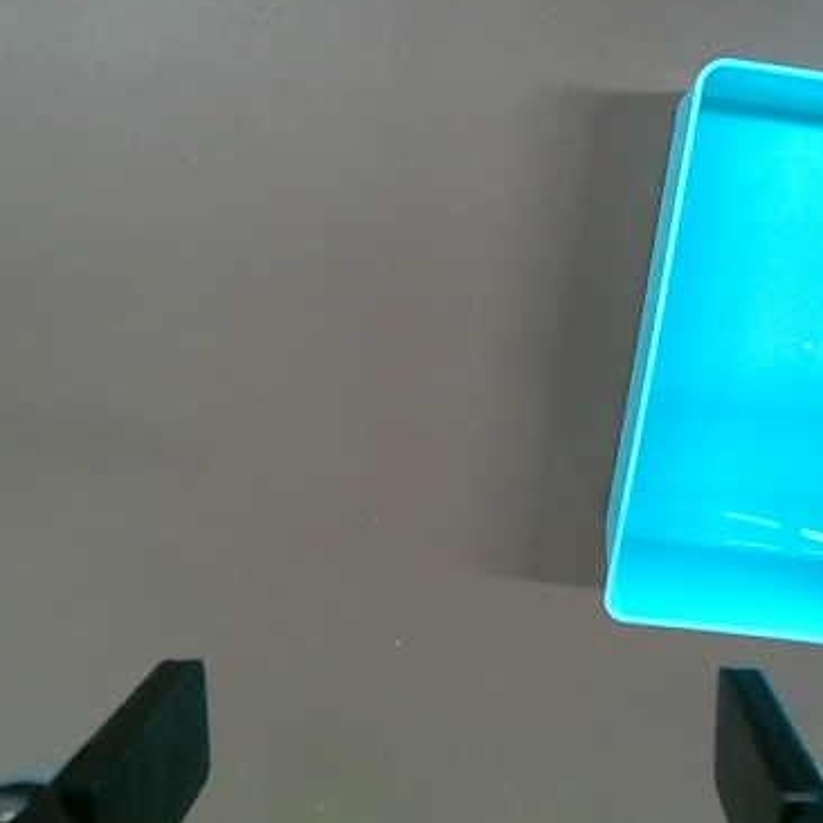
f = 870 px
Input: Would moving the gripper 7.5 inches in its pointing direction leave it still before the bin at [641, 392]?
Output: yes
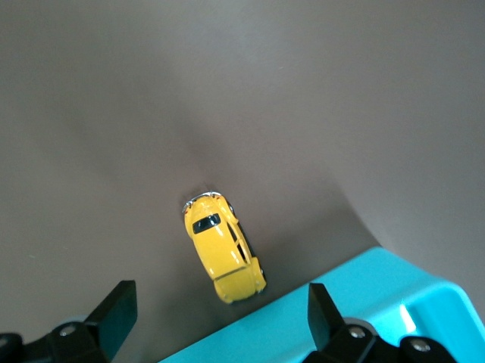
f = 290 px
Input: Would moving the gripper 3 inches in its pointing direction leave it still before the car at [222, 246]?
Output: yes
